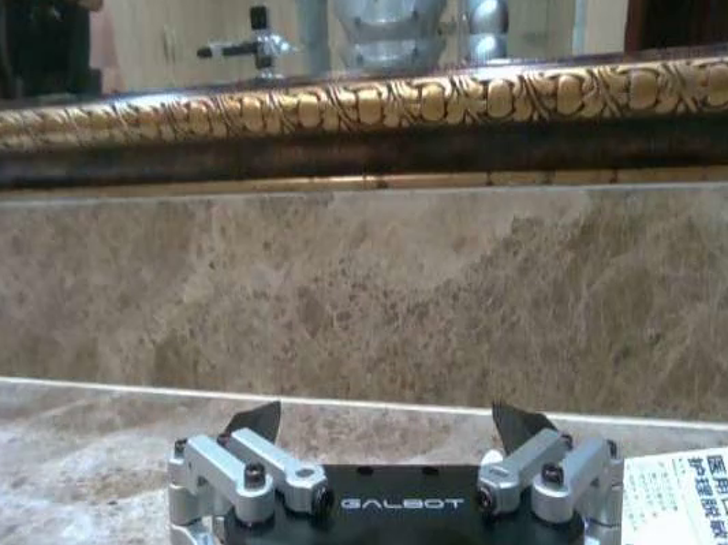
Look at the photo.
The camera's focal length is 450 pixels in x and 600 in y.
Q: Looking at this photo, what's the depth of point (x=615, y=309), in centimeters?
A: Approx. 29.1 cm
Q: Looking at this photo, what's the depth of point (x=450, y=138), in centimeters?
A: Approx. 28.4 cm
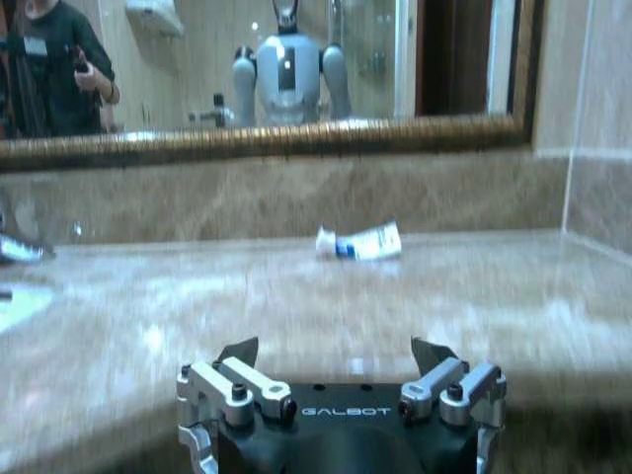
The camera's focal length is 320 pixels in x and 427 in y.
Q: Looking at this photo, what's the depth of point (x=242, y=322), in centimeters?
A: Approx. 42.9 cm
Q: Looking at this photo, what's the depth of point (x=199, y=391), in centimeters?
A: Approx. 14.7 cm
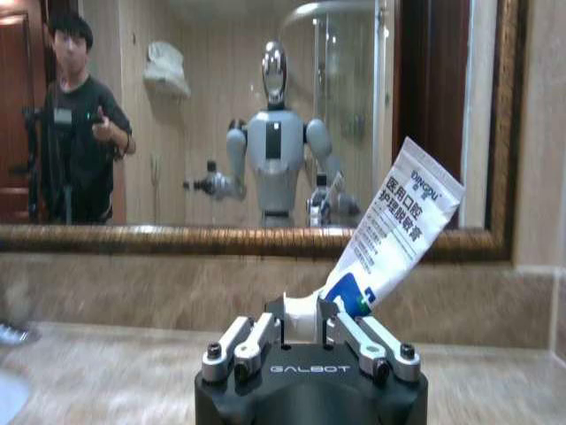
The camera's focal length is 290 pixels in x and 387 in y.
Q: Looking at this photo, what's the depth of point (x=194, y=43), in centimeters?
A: Approx. 279.9 cm
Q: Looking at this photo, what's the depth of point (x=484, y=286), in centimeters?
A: Approx. 65.2 cm
